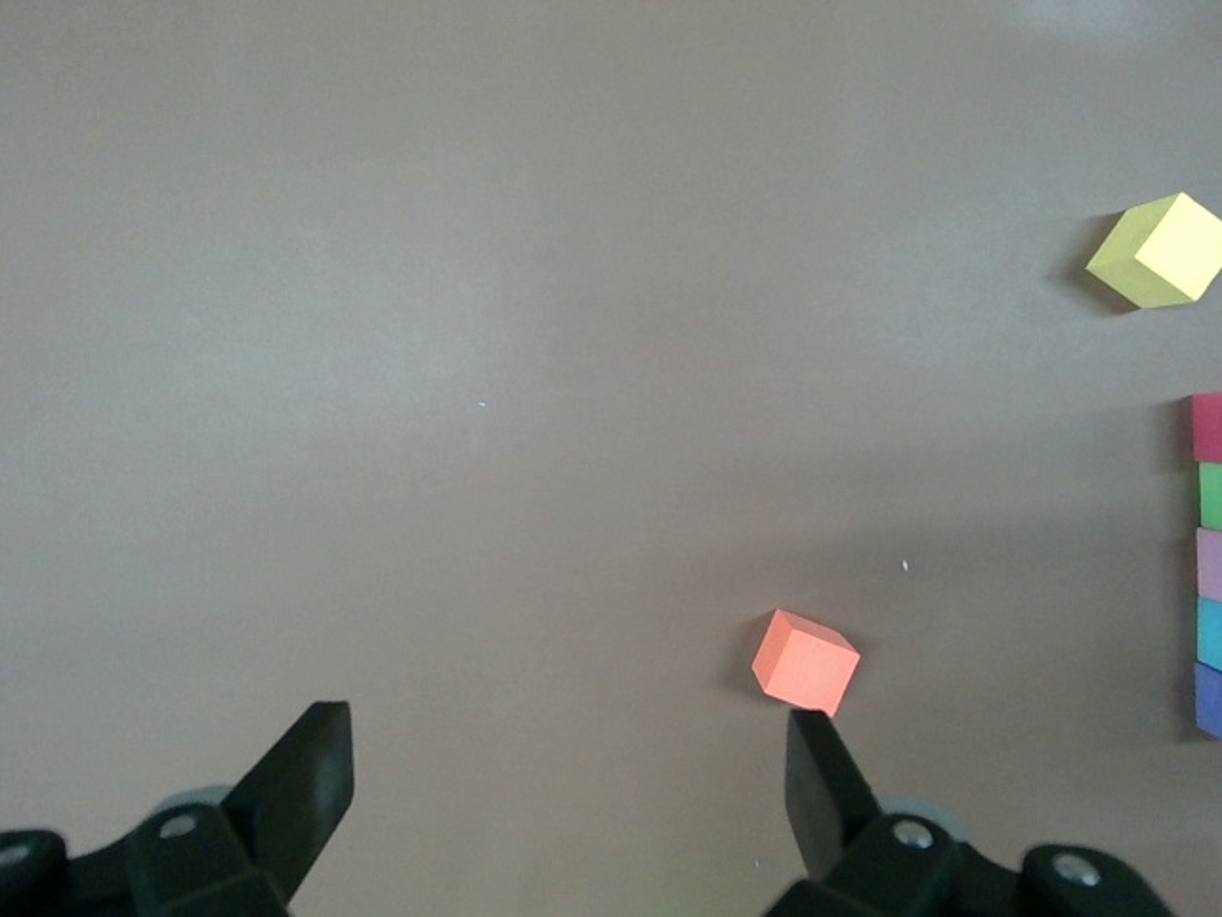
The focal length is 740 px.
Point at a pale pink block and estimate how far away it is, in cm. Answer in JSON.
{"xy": [804, 663], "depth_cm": 60.8}
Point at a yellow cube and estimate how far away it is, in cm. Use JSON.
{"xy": [1159, 256], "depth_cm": 57.2}
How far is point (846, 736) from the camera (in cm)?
67.7
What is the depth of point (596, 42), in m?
0.612
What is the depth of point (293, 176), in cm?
61.9
